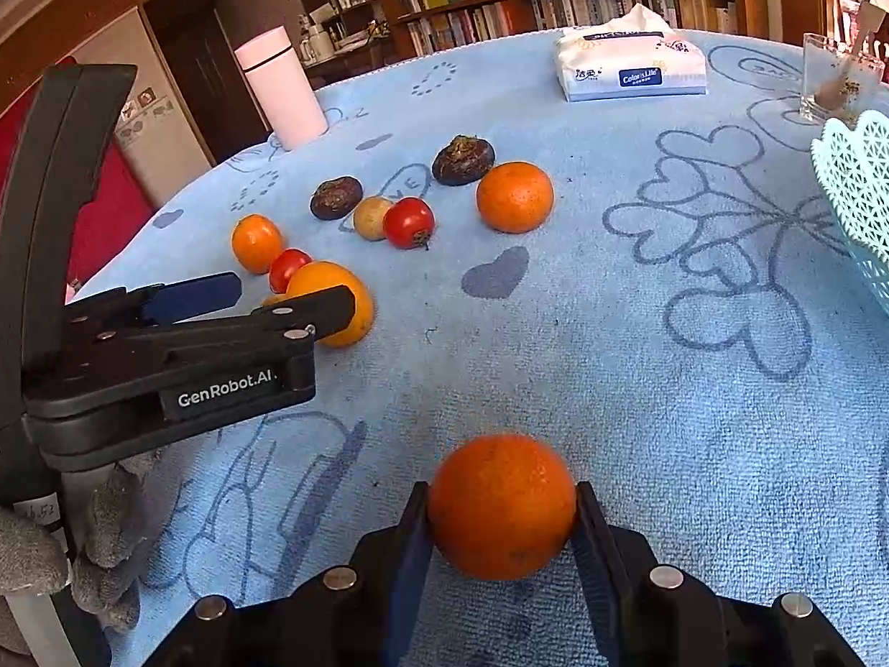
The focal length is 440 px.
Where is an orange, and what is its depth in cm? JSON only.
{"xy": [501, 499], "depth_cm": 9.9}
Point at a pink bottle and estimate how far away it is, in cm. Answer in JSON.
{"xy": [270, 64], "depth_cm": 34.7}
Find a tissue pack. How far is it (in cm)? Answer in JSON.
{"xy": [633, 54], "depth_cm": 27.7}
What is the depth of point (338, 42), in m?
1.701
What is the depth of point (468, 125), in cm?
32.4
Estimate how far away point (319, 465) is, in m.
0.160
